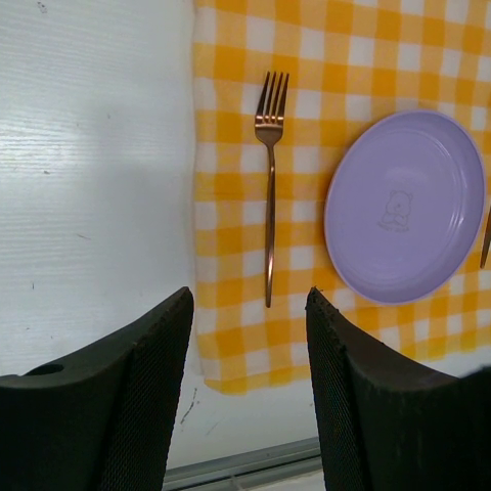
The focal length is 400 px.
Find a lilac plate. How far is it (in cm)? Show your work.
Location: (407, 191)
Edge pixels: (405, 112), (405, 302)
Apparent size = 302 - 112 = 190 px
Real size ≈ 19.7 cm
Distance from the camera = focal length · real size / apparent size = 400 · 19.7 / 190 = 41.5 cm
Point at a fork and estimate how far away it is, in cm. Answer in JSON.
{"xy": [268, 122], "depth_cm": 35.3}
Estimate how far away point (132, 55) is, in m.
0.308
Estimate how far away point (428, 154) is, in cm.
41.8
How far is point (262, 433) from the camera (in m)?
0.440
